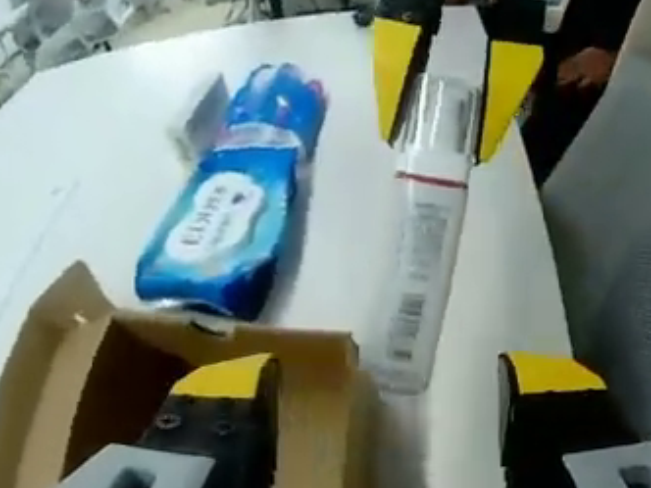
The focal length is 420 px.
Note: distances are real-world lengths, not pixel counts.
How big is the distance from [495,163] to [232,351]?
0.981ft

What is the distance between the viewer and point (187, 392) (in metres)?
0.091

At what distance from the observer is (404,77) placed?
14.3cm

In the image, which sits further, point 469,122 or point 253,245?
point 253,245

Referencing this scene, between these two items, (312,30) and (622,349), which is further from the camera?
(312,30)

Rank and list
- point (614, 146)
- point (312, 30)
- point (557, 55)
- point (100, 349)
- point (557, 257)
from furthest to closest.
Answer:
point (557, 55) > point (312, 30) > point (557, 257) > point (614, 146) > point (100, 349)

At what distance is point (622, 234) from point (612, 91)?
0.117 m

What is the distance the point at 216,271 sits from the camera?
0.306 metres

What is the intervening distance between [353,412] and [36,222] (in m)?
0.494

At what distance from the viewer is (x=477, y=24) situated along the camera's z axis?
1.922ft

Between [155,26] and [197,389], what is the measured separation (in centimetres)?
413.0

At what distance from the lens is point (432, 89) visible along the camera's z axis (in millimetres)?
143

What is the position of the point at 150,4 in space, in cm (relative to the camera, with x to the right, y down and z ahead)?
(-204.0, -247.2, 369.4)

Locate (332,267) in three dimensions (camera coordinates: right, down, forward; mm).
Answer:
(5, 19, 339)

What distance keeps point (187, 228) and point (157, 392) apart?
0.471 ft

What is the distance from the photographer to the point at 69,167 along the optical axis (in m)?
0.527

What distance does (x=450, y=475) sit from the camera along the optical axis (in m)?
0.221

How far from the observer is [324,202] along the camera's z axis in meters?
0.388

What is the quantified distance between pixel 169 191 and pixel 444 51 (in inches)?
16.71

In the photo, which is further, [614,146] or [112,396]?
[614,146]

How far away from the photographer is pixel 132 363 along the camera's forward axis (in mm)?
242

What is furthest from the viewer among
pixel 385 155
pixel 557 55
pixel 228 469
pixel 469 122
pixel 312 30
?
pixel 557 55

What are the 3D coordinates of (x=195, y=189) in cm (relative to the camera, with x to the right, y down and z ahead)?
(-12.5, -4.8, 37.9)
